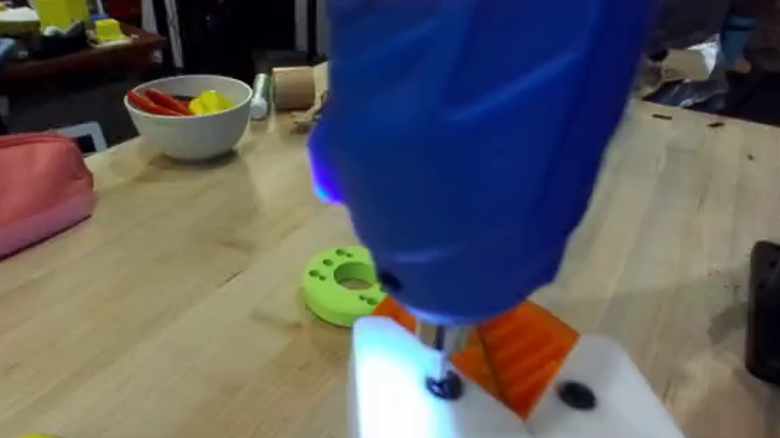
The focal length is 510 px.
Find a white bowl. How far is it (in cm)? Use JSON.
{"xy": [190, 138], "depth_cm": 59.8}
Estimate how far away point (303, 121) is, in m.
0.72
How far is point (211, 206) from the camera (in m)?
0.56
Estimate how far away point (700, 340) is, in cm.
40.1
